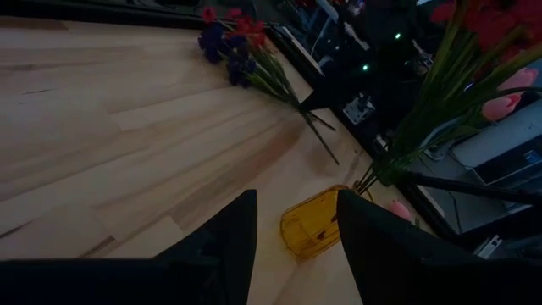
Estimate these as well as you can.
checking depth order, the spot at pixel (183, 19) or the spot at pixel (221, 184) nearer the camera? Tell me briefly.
It looks like the spot at pixel (221, 184) is nearer.
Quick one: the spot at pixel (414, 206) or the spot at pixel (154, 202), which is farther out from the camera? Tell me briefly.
The spot at pixel (414, 206) is farther.
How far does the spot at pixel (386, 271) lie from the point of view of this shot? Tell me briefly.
I'd estimate 6.8 cm.
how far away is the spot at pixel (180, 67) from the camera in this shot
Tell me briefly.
That's 40.1 cm.
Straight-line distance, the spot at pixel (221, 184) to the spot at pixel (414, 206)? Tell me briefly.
56.6 cm or so.
